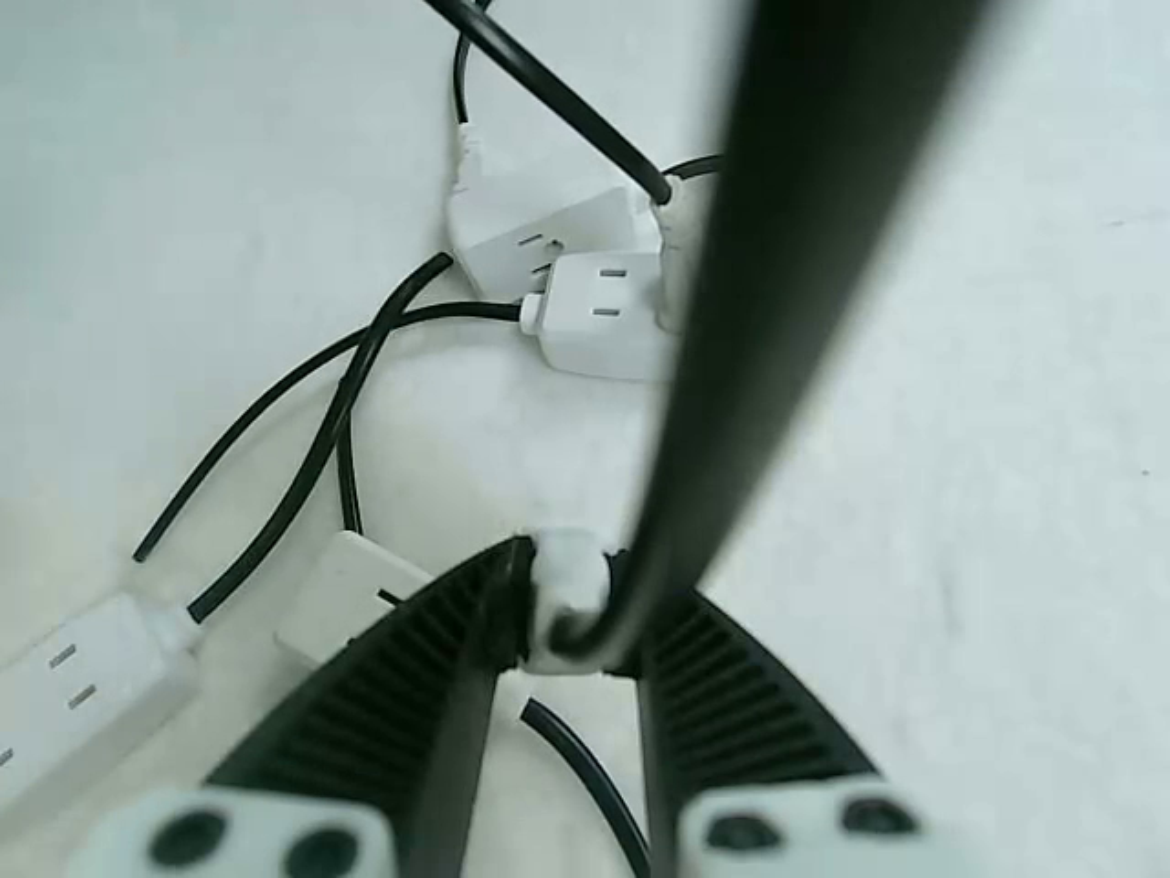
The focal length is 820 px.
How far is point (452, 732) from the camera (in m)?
0.094
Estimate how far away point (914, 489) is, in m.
0.194
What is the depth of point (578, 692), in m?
0.187
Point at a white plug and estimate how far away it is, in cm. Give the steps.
Pixel: (99, 685)
Endpoints: (37, 644), (121, 756)
Span in pixels = √((121 − 37)² + (756 − 644)²) = 140 px
True span ≈ 3.6 cm
Depth = focal length × true span / span in pixels = 820 × 3.6 / 140 = 21.1 cm
